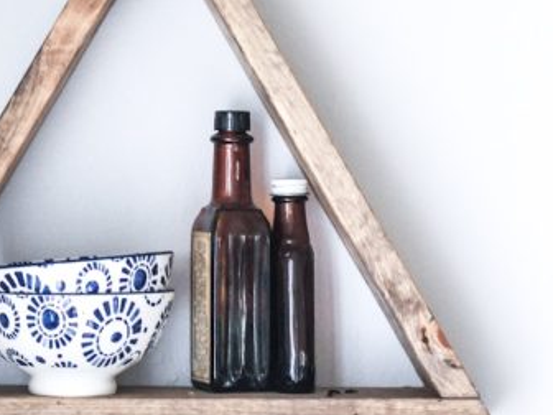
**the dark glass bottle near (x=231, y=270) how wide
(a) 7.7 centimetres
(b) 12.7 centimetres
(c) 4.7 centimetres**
c

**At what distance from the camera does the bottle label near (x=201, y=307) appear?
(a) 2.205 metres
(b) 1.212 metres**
b

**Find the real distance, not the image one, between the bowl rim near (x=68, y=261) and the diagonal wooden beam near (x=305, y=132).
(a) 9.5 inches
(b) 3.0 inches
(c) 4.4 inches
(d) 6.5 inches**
d

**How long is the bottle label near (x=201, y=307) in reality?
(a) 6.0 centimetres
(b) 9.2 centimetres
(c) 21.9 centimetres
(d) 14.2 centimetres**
b

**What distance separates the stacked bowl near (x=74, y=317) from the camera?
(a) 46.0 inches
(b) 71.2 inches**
a

